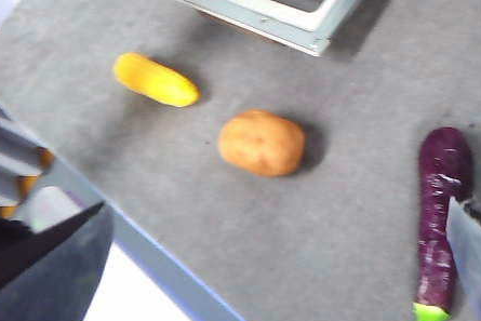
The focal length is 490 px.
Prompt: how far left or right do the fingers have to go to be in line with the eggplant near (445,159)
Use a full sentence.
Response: The left/right displacement of the eggplant near (445,159) relative to the tool tip is 12.9 centimetres right.

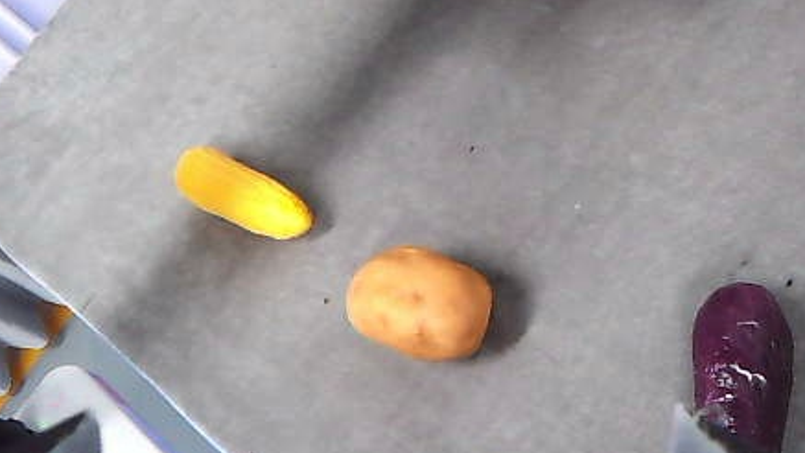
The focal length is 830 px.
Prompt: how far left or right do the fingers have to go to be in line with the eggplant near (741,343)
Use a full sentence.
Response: The left/right displacement of the eggplant near (741,343) relative to the tool tip is 15.9 centimetres right.

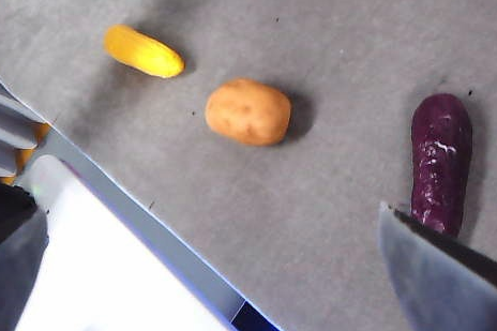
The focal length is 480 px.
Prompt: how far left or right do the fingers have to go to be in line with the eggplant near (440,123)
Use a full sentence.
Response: The left/right displacement of the eggplant near (440,123) relative to the tool tip is 17.2 centimetres right.

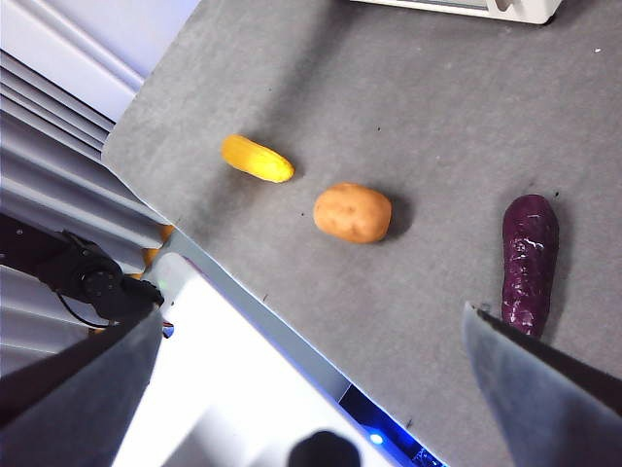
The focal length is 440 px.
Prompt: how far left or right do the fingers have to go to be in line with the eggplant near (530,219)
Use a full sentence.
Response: The left/right displacement of the eggplant near (530,219) relative to the tool tip is 18.0 centimetres right.

